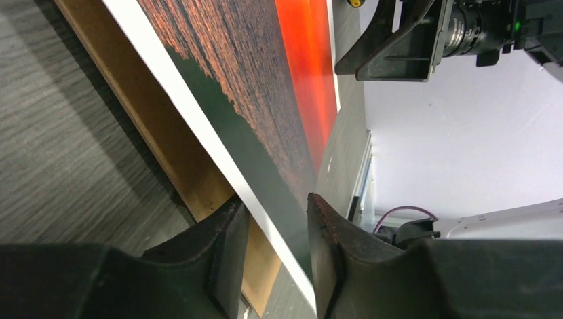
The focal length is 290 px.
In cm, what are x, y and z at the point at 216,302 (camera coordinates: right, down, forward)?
(-1.8, 3.9, 7.9)

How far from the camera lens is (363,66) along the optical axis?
0.312 meters

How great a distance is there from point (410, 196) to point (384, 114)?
10.46 inches

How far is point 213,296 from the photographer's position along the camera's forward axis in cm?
7.5

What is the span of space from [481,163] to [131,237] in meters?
0.753

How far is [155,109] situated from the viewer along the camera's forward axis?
0.401 ft

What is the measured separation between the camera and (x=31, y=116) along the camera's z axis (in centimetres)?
8.5

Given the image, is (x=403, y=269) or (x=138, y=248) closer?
(x=403, y=269)

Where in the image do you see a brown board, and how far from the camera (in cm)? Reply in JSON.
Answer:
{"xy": [150, 119], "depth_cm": 12.0}

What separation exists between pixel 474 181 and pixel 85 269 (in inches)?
32.40

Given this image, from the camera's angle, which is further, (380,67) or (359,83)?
(359,83)

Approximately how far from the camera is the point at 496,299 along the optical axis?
1.19 inches

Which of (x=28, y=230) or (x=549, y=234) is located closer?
(x=28, y=230)

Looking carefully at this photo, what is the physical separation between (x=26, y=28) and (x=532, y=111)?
0.738 metres

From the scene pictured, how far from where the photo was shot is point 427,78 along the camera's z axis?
319 mm

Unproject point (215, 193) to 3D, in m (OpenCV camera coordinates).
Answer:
(-0.037, 0.019, 0.163)

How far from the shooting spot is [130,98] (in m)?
0.111

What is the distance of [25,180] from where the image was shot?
84 millimetres
